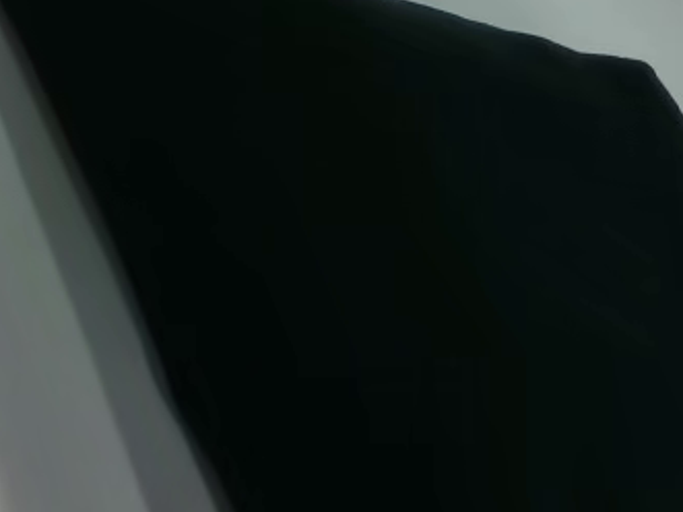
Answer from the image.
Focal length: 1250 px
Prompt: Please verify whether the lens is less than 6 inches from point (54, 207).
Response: No.

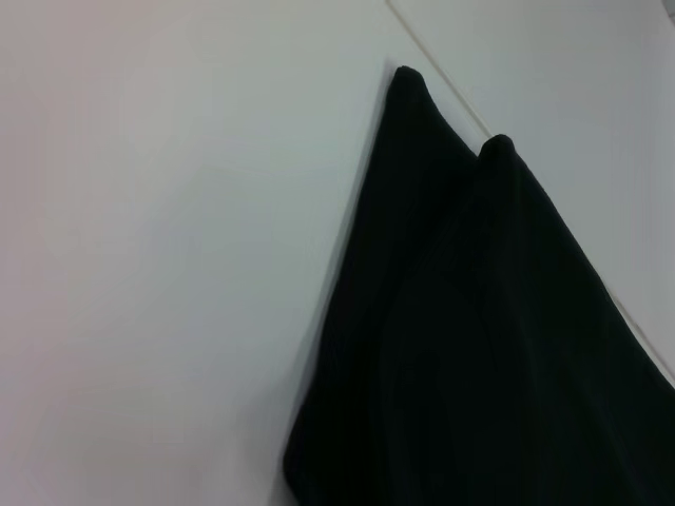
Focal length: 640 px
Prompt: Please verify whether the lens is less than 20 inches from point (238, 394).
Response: Yes.

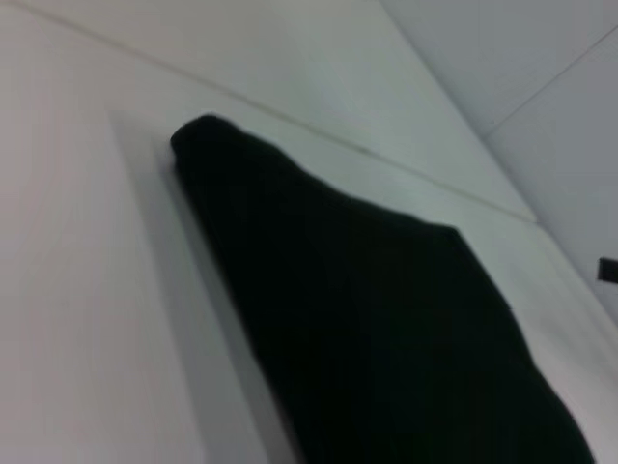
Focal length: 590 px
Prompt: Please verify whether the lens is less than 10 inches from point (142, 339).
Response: Yes.

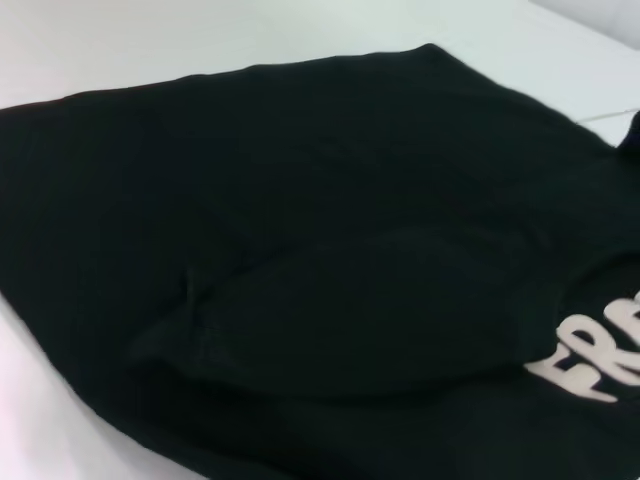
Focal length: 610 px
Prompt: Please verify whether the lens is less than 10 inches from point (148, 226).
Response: No.

